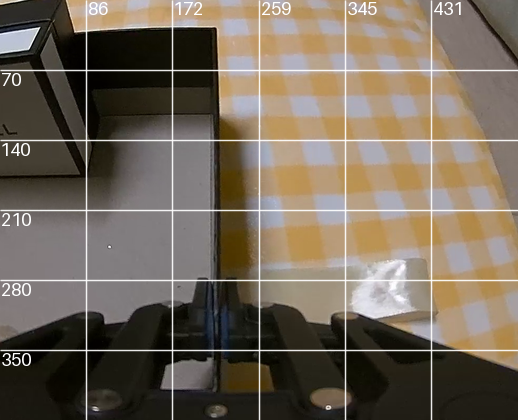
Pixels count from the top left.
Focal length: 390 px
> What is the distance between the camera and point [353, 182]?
In camera coordinates, point [353, 182] has a depth of 0.227 m.
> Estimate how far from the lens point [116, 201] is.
The distance from the camera to point [116, 201] is 0.201 m.
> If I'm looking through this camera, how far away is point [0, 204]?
In this image, the depth of point [0, 204] is roughly 0.189 m.
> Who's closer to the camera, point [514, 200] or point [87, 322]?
Looking at point [514, 200] and point [87, 322], what sits nearer the lens is point [87, 322].
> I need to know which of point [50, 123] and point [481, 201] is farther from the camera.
Depth comparison of point [50, 123] and point [481, 201]: the farther is point [481, 201].
